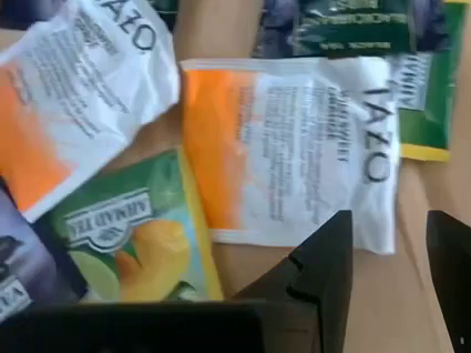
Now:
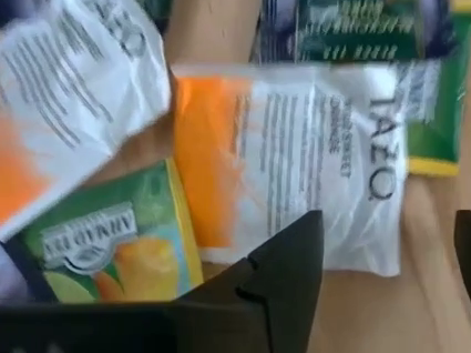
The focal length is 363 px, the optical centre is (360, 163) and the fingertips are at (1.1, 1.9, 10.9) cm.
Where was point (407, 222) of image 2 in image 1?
[400, 202]
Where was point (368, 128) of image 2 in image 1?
[363, 116]
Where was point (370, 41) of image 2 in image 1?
[365, 33]
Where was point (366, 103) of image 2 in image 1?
[361, 93]
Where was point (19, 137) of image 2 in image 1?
[44, 128]
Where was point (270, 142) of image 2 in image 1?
[272, 131]
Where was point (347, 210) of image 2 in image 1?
[344, 192]
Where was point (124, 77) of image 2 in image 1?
[137, 72]
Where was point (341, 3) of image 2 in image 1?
out of view
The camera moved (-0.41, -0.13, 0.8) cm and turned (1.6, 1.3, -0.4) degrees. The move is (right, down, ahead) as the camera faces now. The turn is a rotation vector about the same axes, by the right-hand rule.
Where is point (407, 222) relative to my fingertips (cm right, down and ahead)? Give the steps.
Same point in image 1: (400, 202)
Lens distortion: small
Corrected for the turn = (400, 202) rotated by (-1.6, -1.3, 0.4) degrees = (391, 212)
Shift in x = 391 - 407 = -16 px
Pixels from centre = 391 - 360 = 31 px
Depth = (focal length · move right - pixels from centre · move ahead) / shift = (363 · (-0.41) - 31 · 0.8) / (-16) = (-148.83 - 24.8) / (-16) = -173.63 / (-16) = 10.9 cm
Right of the camera = (x - centre x) · depth / focal length = (407 - 360) · 10.9 / 363 = 1.4 cm
Down from the camera = (y - centre y) · depth / focal length = (222 - 163) · 10.9 / 363 = 1.8 cm
Offset = (right, down, depth) - fingertips = (1.4, 1.8, 10.9) - (1.1, 1.9, 10.9) = (0.3, -0.1, 0.0) cm
Between the fingers? yes
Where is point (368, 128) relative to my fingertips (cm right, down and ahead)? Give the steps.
Same point in image 1: (363, 116)
Lens distortion: small
Corrected for the turn = (363, 116) rotated by (-1.6, -1.3, 0.4) degrees = (355, 126)
Shift in x = 355 - 368 = -13 px
Pixels from centre = 355 - 360 = -5 px
Depth = (focal length · move right - pixels from centre · move ahead) / shift = (363 · (-0.41) - (-5) · 0.8) / (-13) = (-148.83 - (-4)) / (-13) = -144.83 / (-13) = 11.1 cm
Right of the camera = (x - centre x) · depth / focal length = (368 - 360) · 11.1 / 363 = 0.2 cm
Down from the camera = (y - centre y) · depth / focal length = (128 - 163) · 11.1 / 363 = -1.1 cm
Offset = (right, down, depth) - fingertips = (0.2, -1.1, 11.1) - (1.1, 1.9, 10.9) = (-0.9, -3.0, 0.2) cm
Between the fingers? no
